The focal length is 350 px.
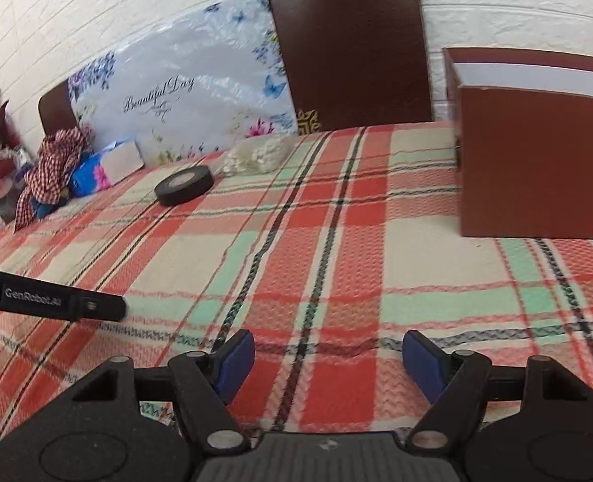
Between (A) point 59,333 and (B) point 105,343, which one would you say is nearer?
(B) point 105,343

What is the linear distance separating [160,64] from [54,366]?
514 mm

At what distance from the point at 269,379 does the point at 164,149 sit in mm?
560

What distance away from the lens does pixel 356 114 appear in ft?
1.608

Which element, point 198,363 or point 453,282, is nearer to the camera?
point 198,363

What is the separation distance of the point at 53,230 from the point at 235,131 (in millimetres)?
351

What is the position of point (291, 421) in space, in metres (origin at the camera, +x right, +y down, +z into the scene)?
(-0.004, 0.079, 0.139)

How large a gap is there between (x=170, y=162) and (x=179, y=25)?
24.3 cm

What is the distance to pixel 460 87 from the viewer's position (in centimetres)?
16.4

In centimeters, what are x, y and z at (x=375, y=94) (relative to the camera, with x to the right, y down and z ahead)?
(11.0, -21.4, 46.6)

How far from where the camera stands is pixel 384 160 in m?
0.354

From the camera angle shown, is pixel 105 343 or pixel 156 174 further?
pixel 156 174

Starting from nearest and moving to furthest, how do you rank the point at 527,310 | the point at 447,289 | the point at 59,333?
1. the point at 527,310
2. the point at 447,289
3. the point at 59,333

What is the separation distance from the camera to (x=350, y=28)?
0.425m

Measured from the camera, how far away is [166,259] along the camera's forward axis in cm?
29.3

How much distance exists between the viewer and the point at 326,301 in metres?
0.203

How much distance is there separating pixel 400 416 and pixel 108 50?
0.746 m

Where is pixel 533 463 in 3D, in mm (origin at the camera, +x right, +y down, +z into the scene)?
(39, 38, 39)

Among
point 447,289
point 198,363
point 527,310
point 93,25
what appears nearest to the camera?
point 198,363

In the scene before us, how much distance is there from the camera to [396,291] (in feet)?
0.634

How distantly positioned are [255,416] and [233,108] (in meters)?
0.498

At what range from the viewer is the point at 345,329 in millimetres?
179

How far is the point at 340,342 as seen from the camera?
0.565ft
